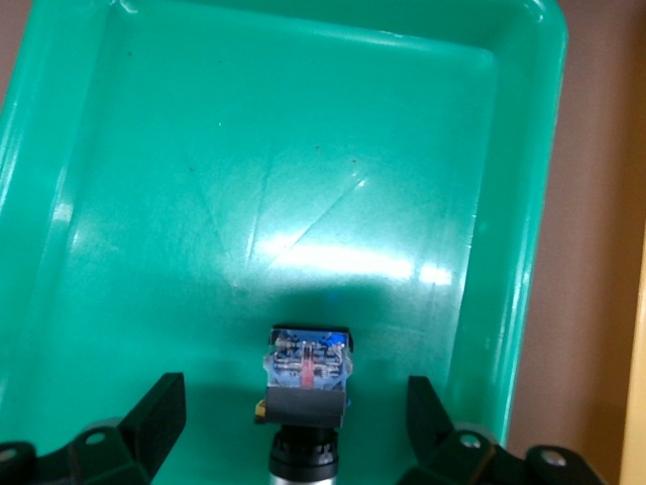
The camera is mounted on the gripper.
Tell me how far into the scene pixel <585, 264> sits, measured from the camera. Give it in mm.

186

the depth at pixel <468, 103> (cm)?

19.9

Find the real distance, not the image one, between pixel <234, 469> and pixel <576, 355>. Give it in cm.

17.1

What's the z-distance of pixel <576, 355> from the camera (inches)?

7.2

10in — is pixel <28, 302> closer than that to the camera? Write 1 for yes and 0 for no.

1

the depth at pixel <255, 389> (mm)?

189

